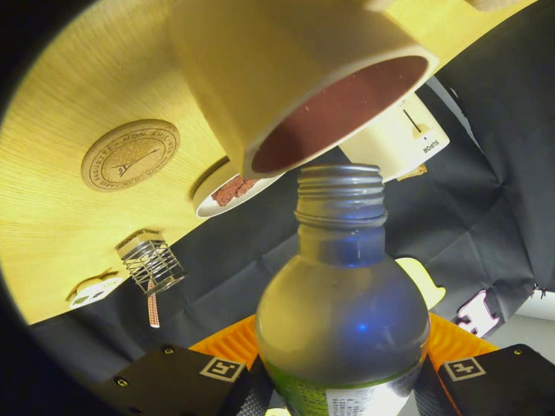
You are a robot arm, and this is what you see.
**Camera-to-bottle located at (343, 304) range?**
6.6 cm.

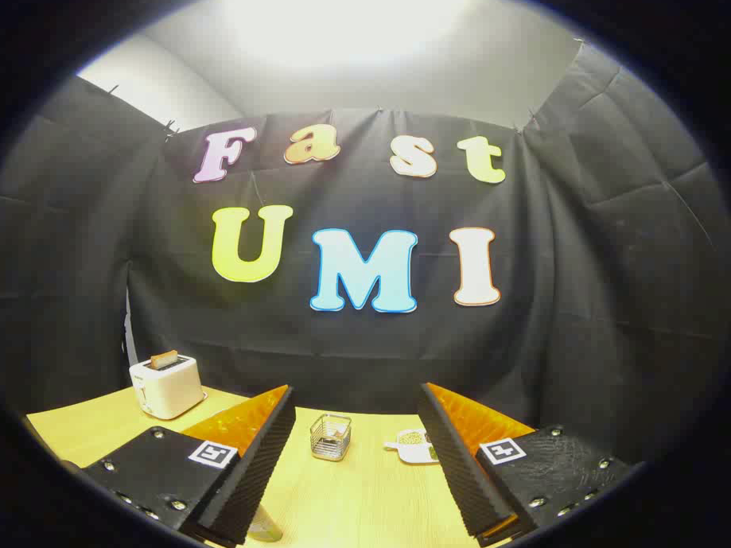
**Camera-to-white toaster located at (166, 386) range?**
46.1 cm.

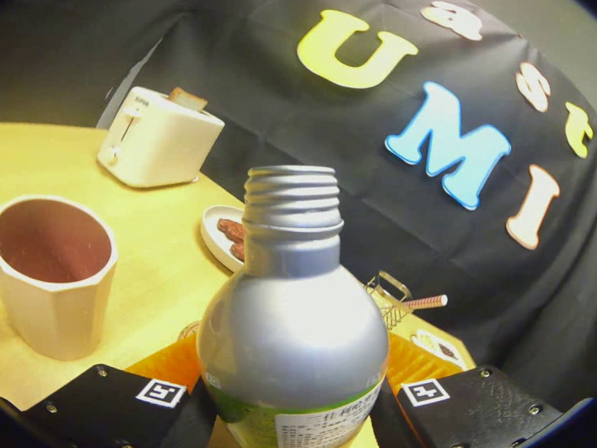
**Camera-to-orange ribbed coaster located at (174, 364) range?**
8.6 cm.

